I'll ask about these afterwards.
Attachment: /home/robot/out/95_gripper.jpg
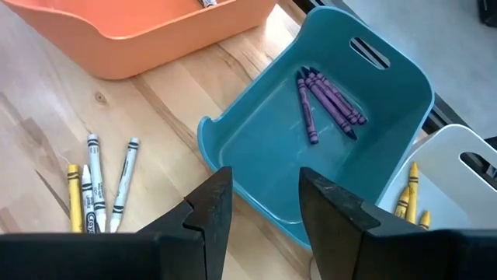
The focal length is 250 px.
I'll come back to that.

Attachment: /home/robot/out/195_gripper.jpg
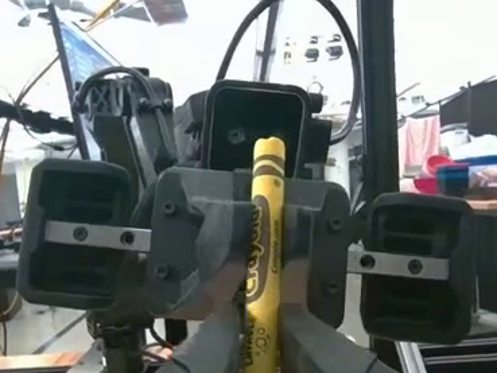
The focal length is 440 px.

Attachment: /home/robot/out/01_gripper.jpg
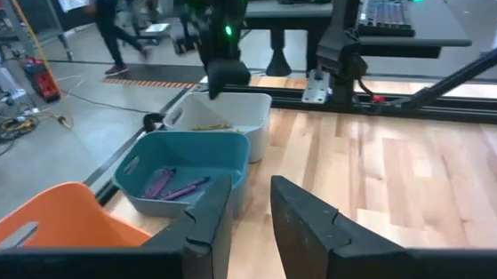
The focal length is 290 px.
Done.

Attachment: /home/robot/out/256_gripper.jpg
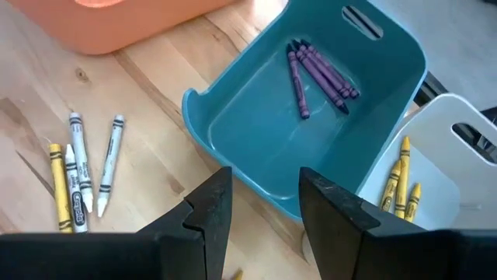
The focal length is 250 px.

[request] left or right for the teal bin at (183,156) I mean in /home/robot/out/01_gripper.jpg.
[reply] To bring the tool in line with the teal bin at (183,156), nudge it left.
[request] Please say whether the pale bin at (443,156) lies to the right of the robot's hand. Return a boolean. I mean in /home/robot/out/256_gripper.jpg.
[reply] true
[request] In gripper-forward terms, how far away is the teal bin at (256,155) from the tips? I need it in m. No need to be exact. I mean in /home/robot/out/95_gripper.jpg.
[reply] Only counting the approach direction, the teal bin at (256,155) is forward of the fingertip plane by 0.15 metres.
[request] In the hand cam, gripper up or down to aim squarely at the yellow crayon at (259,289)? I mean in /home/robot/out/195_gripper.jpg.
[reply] Going by the hand-eye camera, the hand must shift toward the yellow crayon at (259,289) up.
